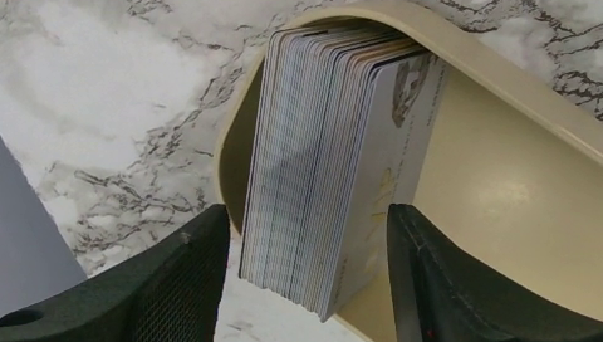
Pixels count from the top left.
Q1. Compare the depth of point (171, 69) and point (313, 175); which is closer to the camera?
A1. point (313, 175)

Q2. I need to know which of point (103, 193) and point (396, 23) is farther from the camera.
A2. point (103, 193)

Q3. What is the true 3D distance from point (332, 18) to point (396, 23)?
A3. roughly 20 millimeters

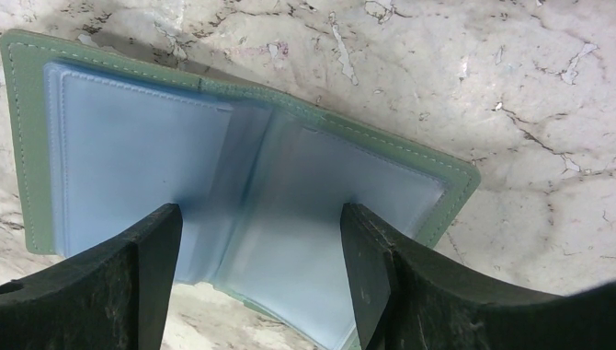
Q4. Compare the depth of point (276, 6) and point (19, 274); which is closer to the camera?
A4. point (276, 6)

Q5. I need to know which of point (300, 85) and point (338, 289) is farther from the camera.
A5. point (338, 289)

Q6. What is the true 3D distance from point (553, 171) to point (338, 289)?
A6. roughly 90 millimeters

